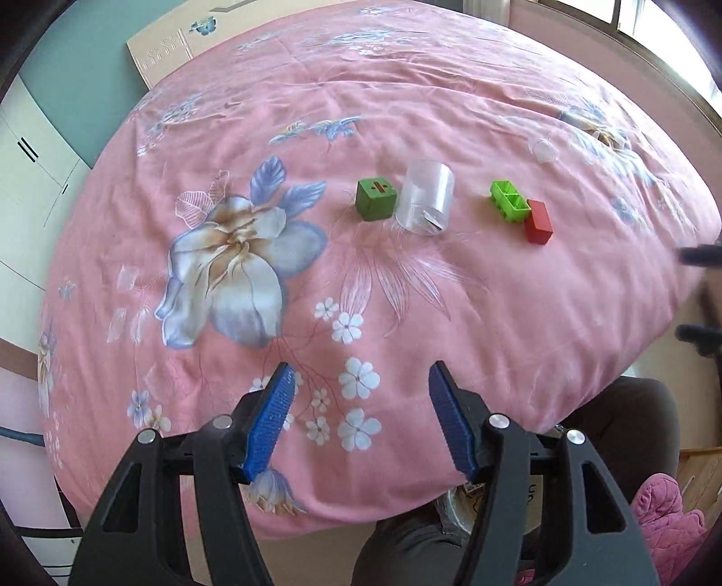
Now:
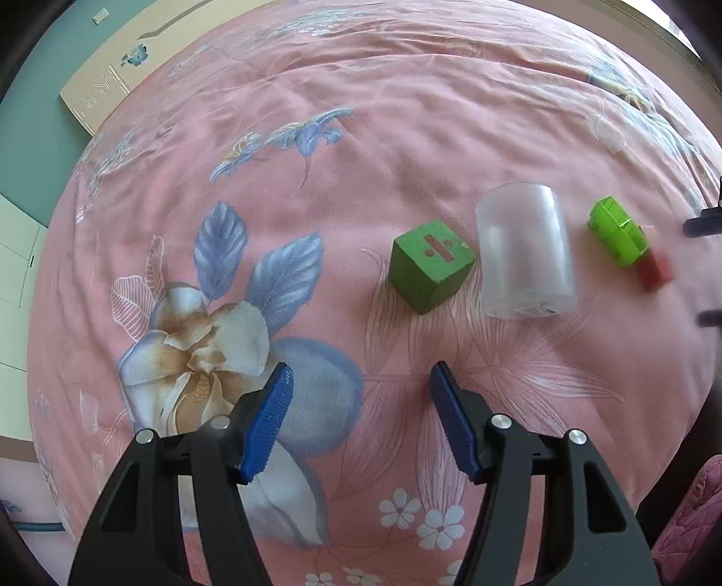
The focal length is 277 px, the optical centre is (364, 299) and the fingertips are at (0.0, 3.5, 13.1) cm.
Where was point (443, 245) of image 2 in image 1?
[381, 186]
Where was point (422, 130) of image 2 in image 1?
[401, 136]
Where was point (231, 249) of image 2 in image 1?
[275, 182]
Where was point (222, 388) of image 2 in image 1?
[249, 247]
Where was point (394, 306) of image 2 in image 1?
[353, 215]
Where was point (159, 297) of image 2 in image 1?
[219, 202]
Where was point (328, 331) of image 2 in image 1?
[316, 219]
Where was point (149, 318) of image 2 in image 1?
[207, 214]
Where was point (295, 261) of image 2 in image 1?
[310, 190]
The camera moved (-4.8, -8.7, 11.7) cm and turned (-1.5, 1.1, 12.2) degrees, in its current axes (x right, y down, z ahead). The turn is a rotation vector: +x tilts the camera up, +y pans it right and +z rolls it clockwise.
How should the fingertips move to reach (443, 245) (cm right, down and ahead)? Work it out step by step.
Same point in image 1: (381, 186)
Lens distortion: small
With the camera's turn undone = (381, 186) rotated by (1.5, -1.1, -12.2) degrees = (351, 177)
Shift in x = 351 − 443 = -92 px
Pixels from centre = 351 − 364 = -13 px
Depth = (focal length × move right − pixels from centre × move ahead) / shift = (277 × (-4.8) − (-13) × 11.7) / (-92) = (-1329.6 − (-152.1)) / (-92) = -1177.5 / (-92) = 12.8 cm
Right of the camera ≈ 3.8 cm
Down from the camera ≈ -2.6 cm
From the fingertips = (right, down, depth) − fingertips = (3.8, -2.6, 12.8) − (0.0, 3.5, 13.1) = (3.8, -6.1, -0.3) cm
Between the fingers? no
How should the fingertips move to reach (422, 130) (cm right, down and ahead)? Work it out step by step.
Same point in image 1: (401, 136)
Lens distortion: too large to triangulate
Estimated depth ≈ 18.0 cm
Right of the camera ≈ 4.5 cm
Down from the camera ≈ -12.9 cm
From the fingertips = (right, down, depth) − fingertips = (4.5, -12.9, 18.0) − (0.0, 3.5, 13.1) = (4.5, -16.4, 4.9) cm
Between the fingers? no
